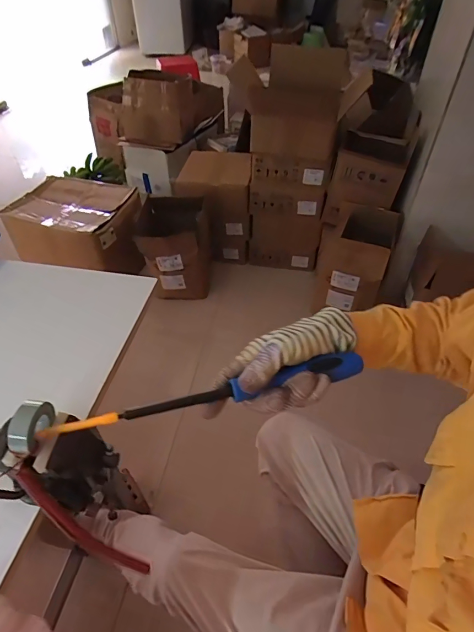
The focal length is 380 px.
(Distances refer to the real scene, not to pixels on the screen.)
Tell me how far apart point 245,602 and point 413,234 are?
1460 millimetres

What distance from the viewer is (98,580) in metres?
0.797

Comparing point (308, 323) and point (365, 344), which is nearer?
point (308, 323)

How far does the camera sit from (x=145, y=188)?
203.1 centimetres

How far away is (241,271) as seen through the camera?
188.0 centimetres

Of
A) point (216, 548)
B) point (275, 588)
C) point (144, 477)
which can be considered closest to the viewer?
point (275, 588)

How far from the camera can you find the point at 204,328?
168.8 cm

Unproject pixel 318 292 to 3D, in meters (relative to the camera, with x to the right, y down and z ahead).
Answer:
(0.327, -0.096, 1.516)

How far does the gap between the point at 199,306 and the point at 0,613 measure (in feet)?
4.785

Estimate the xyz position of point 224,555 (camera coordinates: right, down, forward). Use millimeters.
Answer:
(-18, 335, 529)

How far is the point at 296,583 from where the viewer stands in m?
0.501

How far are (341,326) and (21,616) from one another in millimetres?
352

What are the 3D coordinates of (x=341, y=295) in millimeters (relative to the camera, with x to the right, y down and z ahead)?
(416, -80, 1504)

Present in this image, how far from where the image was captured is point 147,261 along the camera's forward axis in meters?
1.466

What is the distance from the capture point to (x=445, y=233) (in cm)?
152.3

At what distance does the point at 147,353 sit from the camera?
5.301 ft

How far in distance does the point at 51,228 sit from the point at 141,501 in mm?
1035

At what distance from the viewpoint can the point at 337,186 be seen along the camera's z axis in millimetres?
1563

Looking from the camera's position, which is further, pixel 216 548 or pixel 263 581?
pixel 216 548

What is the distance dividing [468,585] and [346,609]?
30.3 cm

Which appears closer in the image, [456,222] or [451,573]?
[451,573]

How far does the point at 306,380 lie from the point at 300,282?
1.578 meters

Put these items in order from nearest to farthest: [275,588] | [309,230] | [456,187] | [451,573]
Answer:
[451,573], [275,588], [456,187], [309,230]
